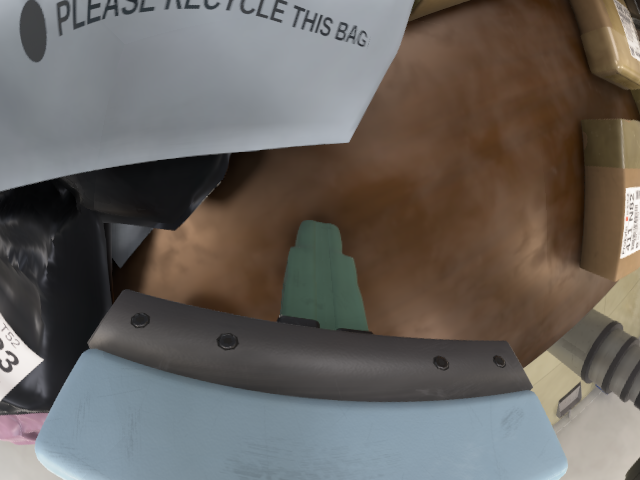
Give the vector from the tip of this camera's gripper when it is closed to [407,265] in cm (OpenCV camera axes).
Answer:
(5.3, 1.6, 1.2)

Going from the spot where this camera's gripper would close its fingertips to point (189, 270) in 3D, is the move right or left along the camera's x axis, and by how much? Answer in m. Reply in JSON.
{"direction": "left", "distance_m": 0.073}

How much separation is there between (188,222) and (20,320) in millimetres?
113

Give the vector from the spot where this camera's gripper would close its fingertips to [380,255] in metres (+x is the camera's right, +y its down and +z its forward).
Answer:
(0.036, 0.010, 0.009)

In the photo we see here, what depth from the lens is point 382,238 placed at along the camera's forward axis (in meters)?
0.16

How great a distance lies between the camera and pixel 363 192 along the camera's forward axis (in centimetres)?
15.3

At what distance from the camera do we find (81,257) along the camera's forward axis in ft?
0.34

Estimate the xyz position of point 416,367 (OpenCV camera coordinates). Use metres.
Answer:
(0.022, 0.030, 0.060)

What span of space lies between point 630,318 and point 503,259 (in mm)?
2691

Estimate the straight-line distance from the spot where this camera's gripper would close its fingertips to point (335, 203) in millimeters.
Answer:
21

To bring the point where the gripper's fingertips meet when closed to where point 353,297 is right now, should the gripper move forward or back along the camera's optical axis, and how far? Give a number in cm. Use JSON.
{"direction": "back", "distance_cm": 5.4}

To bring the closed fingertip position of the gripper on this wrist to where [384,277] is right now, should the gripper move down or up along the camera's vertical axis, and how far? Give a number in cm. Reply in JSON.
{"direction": "down", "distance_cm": 2.3}

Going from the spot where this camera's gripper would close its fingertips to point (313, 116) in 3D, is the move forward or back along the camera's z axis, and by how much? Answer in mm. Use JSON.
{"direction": "back", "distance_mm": 68}

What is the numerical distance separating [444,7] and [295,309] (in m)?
0.19

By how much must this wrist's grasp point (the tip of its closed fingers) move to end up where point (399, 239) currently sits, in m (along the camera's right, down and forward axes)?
(0.047, 0.001, 0.008)

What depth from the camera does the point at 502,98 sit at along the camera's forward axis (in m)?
0.15

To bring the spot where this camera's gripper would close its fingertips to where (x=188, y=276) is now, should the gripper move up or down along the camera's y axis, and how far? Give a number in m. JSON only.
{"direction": "down", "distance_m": 0.022}

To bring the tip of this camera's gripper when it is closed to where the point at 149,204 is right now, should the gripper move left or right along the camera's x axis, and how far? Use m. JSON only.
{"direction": "left", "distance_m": 0.066}

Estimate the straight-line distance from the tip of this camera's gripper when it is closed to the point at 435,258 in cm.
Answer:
7.4

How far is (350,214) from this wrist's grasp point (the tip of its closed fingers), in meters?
0.02
